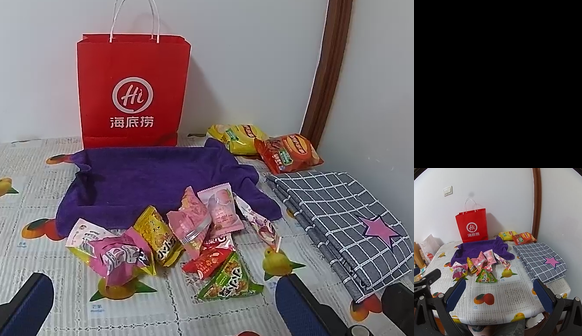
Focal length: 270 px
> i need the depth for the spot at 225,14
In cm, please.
61.5 cm
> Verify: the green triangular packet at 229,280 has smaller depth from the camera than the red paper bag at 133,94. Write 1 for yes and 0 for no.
1
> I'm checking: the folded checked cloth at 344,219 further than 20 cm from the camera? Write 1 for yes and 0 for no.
1
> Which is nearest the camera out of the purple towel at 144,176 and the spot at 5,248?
the spot at 5,248
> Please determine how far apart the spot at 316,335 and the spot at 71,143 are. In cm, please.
68.9 cm
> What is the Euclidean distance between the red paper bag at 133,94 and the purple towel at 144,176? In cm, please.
17.7 cm
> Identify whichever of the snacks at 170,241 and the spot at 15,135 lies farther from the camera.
the spot at 15,135
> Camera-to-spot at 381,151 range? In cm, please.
63.5 cm
